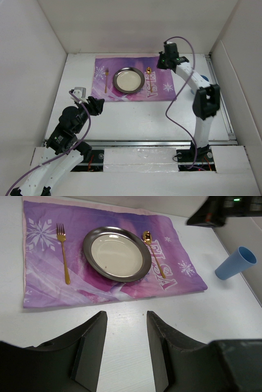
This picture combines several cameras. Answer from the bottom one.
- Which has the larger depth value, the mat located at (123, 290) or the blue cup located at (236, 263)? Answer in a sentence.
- When the mat located at (123, 290) and the blue cup located at (236, 263) are compared by camera distance, the farther is the blue cup.
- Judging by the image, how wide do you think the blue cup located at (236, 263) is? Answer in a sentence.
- The blue cup located at (236, 263) has a width of 2.8 inches.
